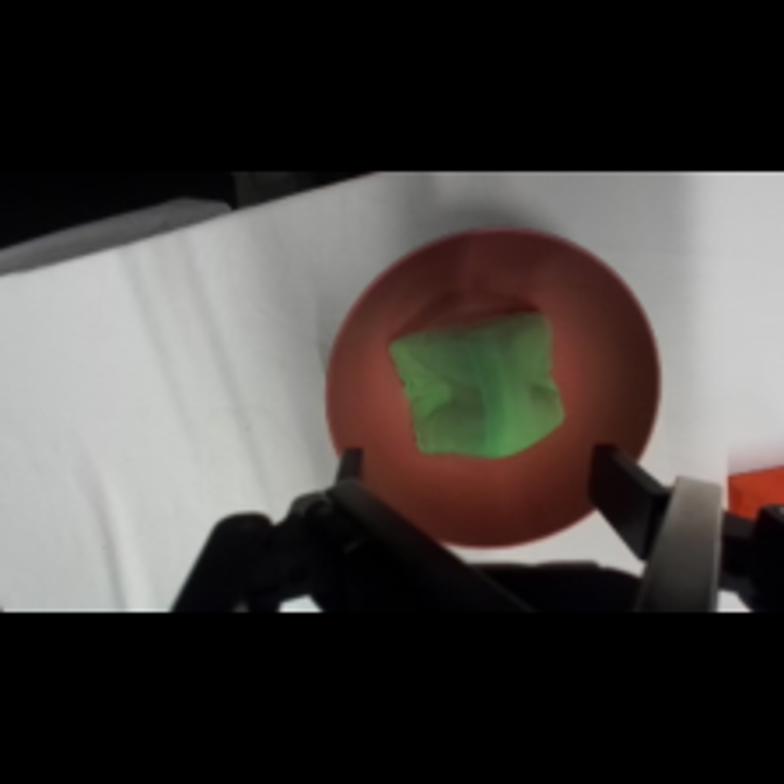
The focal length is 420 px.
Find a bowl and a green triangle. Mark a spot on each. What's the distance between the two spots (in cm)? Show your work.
Bowl: pixel (358, 411), depth ≈ 25.1 cm
Green triangle: pixel (477, 383), depth ≈ 24.1 cm
Gap across the image ≈ 7.0 cm
Depth gap = 25.1 - 24.1 = 1.0 cm
Straight-line distance = sqrt(gap across the image^2 + depth gap^2) = sqrt(7.0^2 + 1.0^2) = 7.1 cm
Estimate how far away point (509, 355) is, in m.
0.239
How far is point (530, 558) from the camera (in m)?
0.314
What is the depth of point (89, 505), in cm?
30.9
